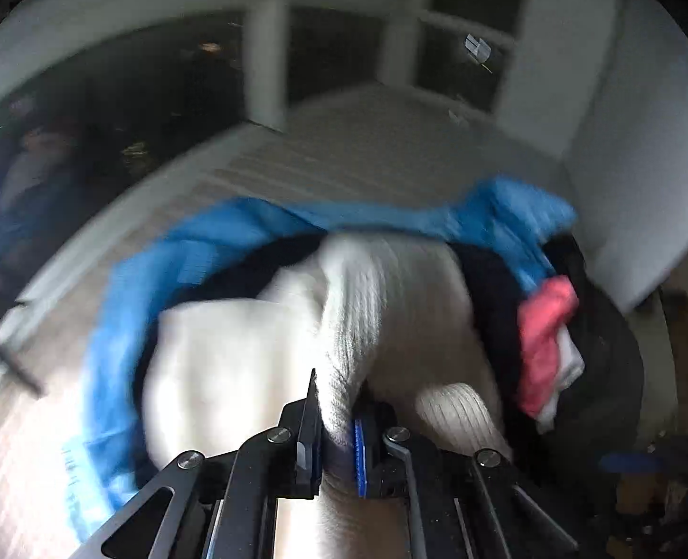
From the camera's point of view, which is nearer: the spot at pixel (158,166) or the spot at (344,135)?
the spot at pixel (158,166)
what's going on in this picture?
a black two-jawed gripper is pinching a cream knit garment over a blue bag of clothes, in a dim room with dark windows.
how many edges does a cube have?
a cube has 12 edges.
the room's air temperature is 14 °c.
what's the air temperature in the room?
14 °c
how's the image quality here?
dim, with some motion blur
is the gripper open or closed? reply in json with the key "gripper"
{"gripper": "closed"}
